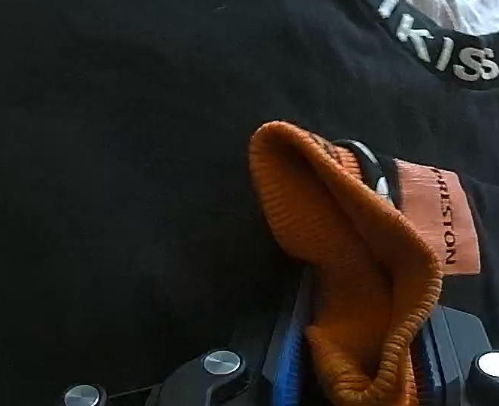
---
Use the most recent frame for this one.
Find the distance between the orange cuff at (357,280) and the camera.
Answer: 107 millimeters from the camera.
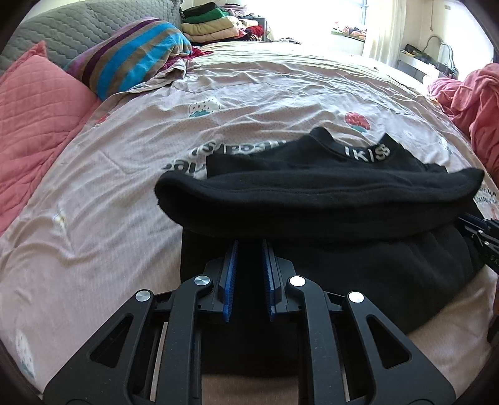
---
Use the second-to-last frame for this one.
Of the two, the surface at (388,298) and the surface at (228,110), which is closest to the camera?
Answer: The surface at (388,298), it seems.
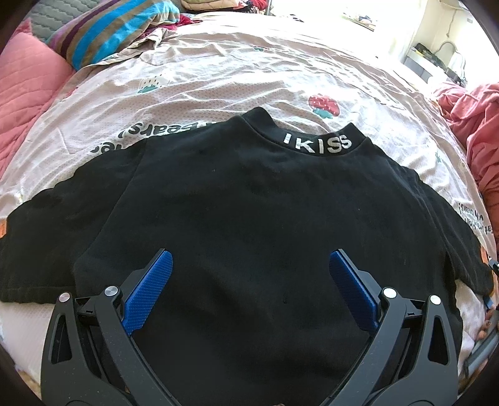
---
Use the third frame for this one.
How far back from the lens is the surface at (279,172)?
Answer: The depth is 176 millimeters.
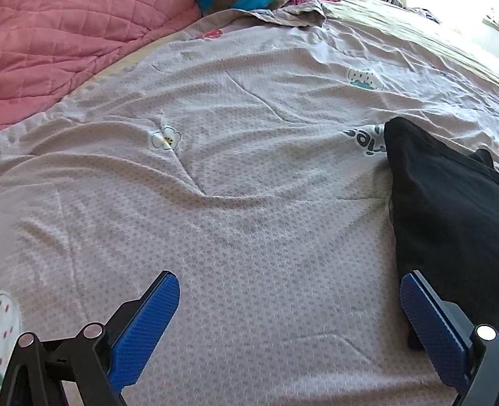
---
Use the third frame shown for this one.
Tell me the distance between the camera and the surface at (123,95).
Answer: About 235 millimeters.
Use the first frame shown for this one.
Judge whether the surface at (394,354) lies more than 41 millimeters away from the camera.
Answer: yes
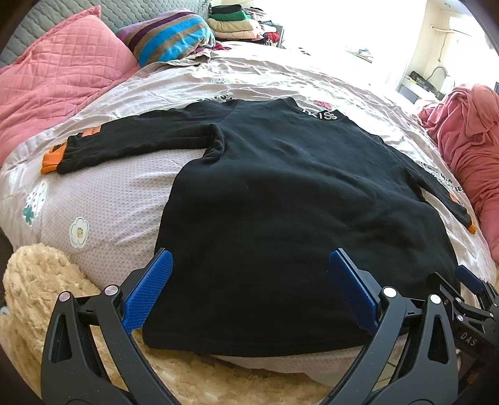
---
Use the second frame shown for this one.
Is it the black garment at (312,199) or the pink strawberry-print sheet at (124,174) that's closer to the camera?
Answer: Looks like the black garment.
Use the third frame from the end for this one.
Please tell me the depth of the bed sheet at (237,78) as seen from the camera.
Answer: The depth is 265 millimeters.
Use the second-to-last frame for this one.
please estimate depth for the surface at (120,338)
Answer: It's about 70 millimeters away.
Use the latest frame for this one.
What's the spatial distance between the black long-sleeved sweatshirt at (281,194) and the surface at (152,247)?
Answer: It comes to 138 millimeters.
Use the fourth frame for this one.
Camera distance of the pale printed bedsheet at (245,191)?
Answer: 211 millimeters from the camera.
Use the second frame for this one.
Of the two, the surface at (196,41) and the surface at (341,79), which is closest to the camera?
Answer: That would be the surface at (341,79).
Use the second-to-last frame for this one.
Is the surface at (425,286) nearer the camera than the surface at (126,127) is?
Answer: yes
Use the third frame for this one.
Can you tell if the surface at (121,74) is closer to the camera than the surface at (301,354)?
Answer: no
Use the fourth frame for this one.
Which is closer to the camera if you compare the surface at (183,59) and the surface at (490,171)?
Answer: The surface at (490,171) sits closer.
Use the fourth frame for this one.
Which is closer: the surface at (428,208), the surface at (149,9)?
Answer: The surface at (428,208) is the nearer one.
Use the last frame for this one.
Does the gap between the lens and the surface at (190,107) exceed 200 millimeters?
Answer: yes
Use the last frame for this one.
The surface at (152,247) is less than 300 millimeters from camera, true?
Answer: yes
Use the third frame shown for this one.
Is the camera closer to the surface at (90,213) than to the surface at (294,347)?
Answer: no
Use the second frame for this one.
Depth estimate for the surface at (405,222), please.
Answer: Depth: 130 millimeters.
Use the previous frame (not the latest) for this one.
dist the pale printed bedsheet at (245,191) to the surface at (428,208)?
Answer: It's about 146 millimeters.
